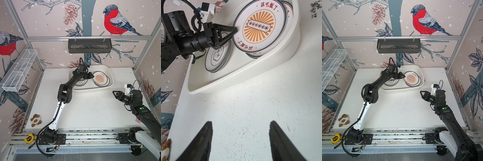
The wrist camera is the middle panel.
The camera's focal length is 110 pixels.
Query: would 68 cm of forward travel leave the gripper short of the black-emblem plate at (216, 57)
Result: No
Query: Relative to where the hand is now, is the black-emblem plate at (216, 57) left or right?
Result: To center on the black-emblem plate at (216, 57), the arm must translate left.
